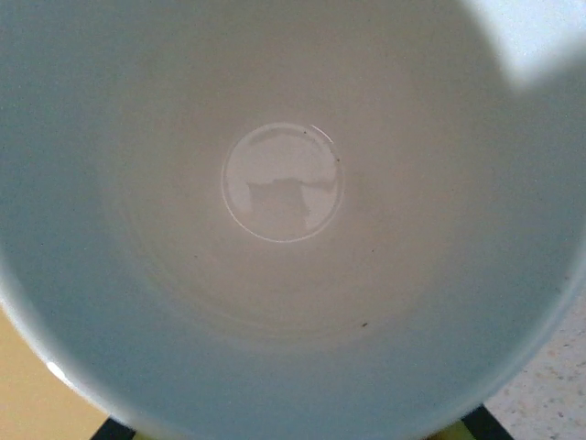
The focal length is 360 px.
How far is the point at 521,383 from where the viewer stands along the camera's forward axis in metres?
0.236

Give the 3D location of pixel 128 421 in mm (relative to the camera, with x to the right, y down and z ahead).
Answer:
(-24, 28, 51)

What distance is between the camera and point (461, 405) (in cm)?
5.4

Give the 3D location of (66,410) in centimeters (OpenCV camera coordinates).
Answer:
(-12.7, 10.4, 19.7)

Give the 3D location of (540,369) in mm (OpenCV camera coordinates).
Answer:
(166, 98, 238)

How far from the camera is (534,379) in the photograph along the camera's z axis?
23.7cm

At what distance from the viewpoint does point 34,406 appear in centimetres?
19.6

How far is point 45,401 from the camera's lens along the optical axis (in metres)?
0.197

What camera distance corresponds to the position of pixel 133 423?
0.051 meters

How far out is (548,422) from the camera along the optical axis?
0.770ft

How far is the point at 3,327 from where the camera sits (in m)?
0.200

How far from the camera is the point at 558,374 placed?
240mm
